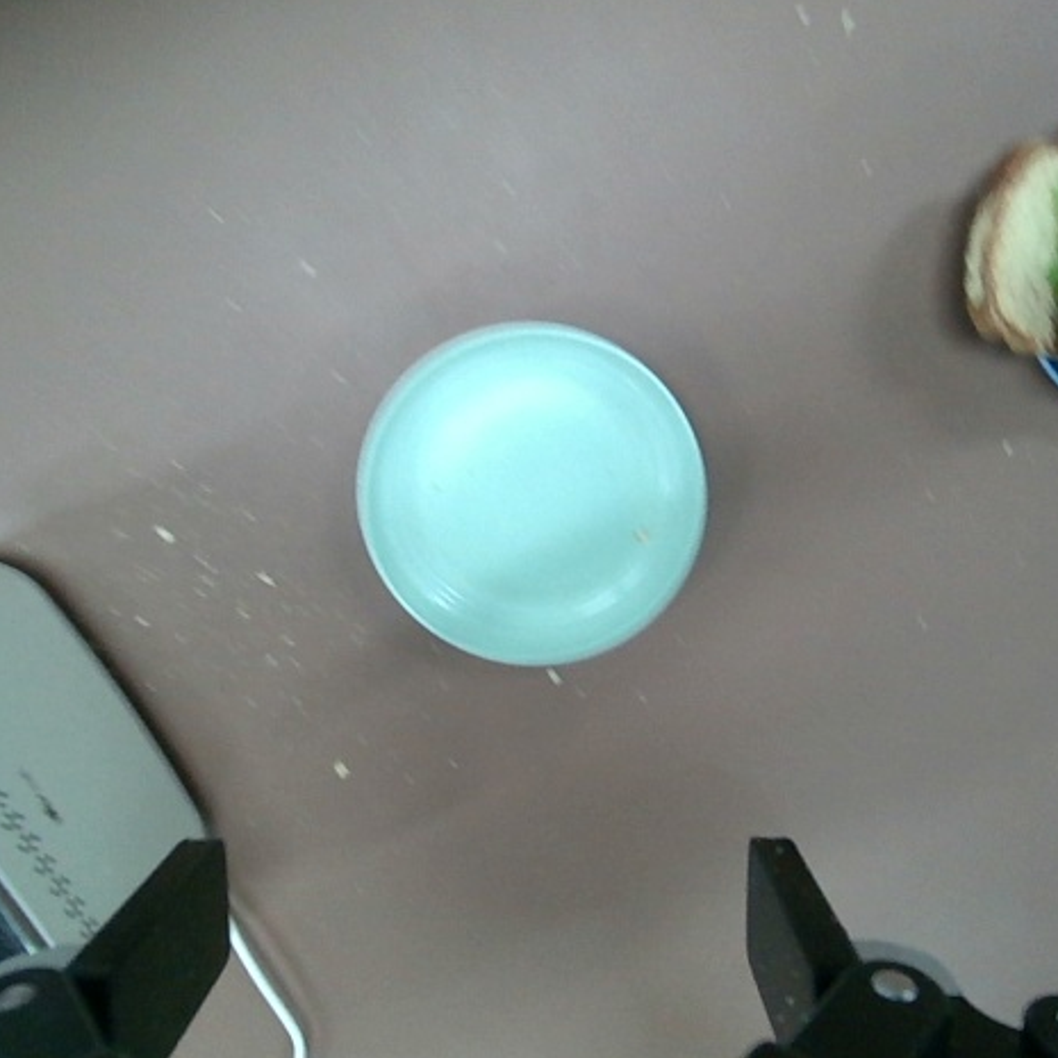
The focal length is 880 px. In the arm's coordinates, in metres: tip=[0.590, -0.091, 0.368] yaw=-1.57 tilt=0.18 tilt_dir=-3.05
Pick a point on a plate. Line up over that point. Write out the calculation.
Plate: at (531, 474)
Going straight down, the gripper lands at: (517, 463)
Offset right in the image ≈ 0.008 m
Offset up in the image ≈ -0.007 m
Image right, in the arm's axes = (cos(yaw), sin(yaw)) = (cos(-1.57), sin(-1.57)) = (0.001, -1.000)
Image up, in the arm's axes = (-sin(yaw), cos(yaw)) = (1.000, 0.001)
Move = offset right * image right + offset up * image up = 0.008 * (0.001, -1.000) + (-0.007) * (1.000, 0.001) = (-0.007, -0.008) m
New position = tip + move = (0.590, -0.091) + (-0.007, -0.008) = (0.583, -0.099) m
Length of the move = sqrt((-0.007)^2 + (-0.008)^2) = 0.011 m
Lined up before the move (within 0.02 m)? 0.011 < 0.02, so yes
